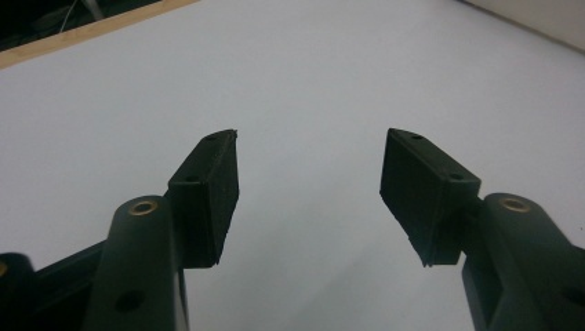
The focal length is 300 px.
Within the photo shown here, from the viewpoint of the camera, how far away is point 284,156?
206 mm

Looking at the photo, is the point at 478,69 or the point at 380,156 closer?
the point at 380,156

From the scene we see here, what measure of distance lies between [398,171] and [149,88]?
0.230m

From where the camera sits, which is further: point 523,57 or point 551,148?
point 523,57

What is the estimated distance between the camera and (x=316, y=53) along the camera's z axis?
0.285m

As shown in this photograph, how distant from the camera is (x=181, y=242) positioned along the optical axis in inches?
2.95

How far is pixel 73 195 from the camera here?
0.619ft

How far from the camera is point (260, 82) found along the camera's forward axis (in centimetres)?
25.8

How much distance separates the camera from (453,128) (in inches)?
8.81

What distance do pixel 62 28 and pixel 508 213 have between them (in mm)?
2028

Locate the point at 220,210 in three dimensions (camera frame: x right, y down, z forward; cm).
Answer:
(-2.0, 1.2, 8.4)

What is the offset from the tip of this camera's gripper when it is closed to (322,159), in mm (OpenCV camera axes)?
(16, 0, 97)

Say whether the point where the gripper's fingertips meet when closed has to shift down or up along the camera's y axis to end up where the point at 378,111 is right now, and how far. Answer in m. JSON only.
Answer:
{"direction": "up", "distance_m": 0.039}

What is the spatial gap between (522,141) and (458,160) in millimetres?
57

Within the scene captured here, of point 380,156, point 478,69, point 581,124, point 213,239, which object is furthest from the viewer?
point 478,69

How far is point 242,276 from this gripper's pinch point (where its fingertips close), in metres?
0.086

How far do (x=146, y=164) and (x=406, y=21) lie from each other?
29.7 cm

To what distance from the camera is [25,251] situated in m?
0.166

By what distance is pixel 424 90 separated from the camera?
252 millimetres

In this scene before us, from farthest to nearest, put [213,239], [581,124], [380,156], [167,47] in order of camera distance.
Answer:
[167,47], [581,124], [380,156], [213,239]

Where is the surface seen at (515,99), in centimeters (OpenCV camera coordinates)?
(18.4, -5.4, 24.5)

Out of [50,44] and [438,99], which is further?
[50,44]

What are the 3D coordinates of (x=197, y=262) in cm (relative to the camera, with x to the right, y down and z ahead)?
(-2.6, 2.6, 8.1)

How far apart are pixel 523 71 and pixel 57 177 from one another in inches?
15.14

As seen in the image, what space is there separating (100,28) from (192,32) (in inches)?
4.51

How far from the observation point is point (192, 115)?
232 millimetres

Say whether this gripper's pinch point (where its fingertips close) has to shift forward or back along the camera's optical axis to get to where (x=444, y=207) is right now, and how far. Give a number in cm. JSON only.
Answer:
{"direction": "back", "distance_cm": 2.9}
